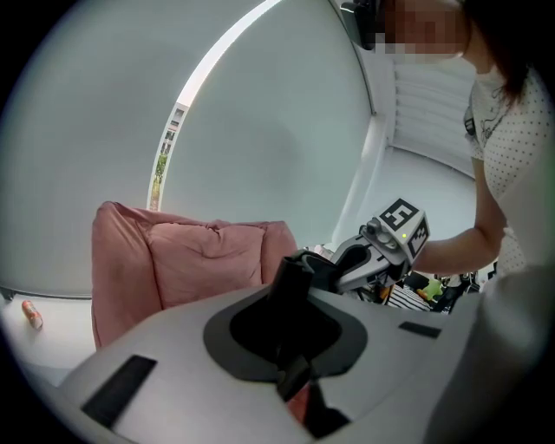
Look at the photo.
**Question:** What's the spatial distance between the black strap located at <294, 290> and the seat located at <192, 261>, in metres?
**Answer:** 0.314

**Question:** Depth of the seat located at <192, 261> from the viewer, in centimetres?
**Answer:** 28.7

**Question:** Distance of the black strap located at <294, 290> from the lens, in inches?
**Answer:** 3.2

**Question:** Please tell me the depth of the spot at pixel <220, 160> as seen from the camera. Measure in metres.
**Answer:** 0.407

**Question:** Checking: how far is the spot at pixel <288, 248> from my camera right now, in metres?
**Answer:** 0.528

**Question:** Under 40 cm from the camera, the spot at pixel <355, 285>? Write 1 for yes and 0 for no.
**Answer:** 1

